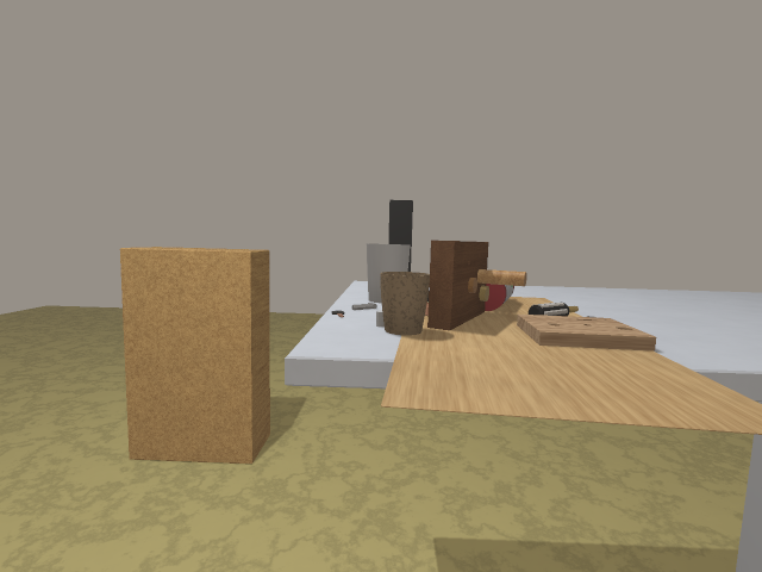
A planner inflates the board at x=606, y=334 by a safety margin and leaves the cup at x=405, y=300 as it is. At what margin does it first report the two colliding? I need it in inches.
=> 5.0 in
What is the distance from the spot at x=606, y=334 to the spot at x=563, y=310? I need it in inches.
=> 5.9 in
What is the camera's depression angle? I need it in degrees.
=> 6 deg
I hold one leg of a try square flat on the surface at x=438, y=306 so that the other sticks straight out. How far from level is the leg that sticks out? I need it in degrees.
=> 0 deg
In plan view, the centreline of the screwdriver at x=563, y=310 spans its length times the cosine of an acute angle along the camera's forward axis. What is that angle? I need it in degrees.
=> 56 deg
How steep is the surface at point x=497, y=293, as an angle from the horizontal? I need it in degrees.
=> 90 deg
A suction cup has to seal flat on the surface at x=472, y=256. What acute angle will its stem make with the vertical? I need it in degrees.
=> 90 deg
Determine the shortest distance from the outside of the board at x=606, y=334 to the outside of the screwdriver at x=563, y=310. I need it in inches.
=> 0.5 in
